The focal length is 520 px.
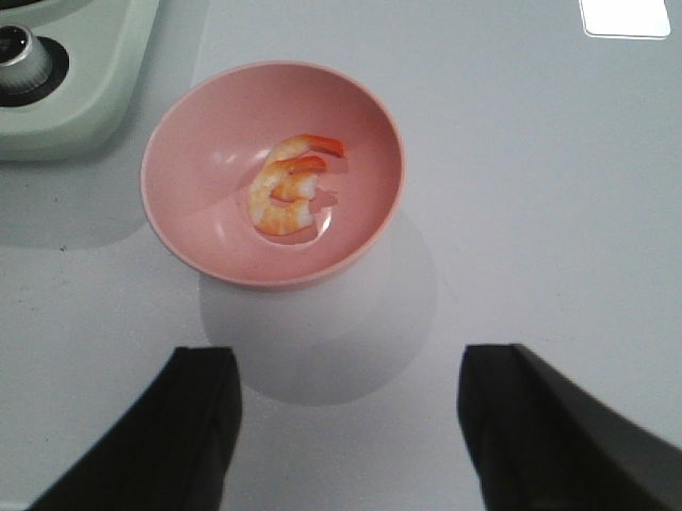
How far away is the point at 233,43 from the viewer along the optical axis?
38.8 centimetres

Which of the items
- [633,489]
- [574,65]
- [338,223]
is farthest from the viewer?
[574,65]

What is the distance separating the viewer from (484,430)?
0.098 meters

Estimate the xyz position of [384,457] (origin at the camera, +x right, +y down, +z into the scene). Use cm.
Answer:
(2.4, 10.8, 26.7)

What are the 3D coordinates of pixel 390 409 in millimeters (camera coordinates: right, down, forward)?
(28, 87, 277)

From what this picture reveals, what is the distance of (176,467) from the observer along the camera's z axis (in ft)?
0.260

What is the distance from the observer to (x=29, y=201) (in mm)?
334

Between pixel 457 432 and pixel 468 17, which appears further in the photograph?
pixel 468 17

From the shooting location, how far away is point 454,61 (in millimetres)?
377

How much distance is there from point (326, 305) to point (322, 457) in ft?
0.265

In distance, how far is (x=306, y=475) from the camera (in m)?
0.264

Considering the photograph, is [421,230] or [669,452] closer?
[669,452]

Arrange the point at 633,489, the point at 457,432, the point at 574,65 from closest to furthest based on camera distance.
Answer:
the point at 633,489 → the point at 457,432 → the point at 574,65

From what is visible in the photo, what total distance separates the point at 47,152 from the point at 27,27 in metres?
0.078

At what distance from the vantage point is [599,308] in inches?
11.73

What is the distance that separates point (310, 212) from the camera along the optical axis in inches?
12.24

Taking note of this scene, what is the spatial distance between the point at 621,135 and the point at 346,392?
245 mm

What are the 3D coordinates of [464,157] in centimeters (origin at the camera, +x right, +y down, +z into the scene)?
(8.2, -5.6, 34.1)

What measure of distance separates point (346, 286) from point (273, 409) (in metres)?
0.079

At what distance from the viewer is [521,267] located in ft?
1.013

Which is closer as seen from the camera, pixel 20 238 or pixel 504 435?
pixel 504 435

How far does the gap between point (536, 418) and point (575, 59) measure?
1.165ft

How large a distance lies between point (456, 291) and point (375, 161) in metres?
0.088
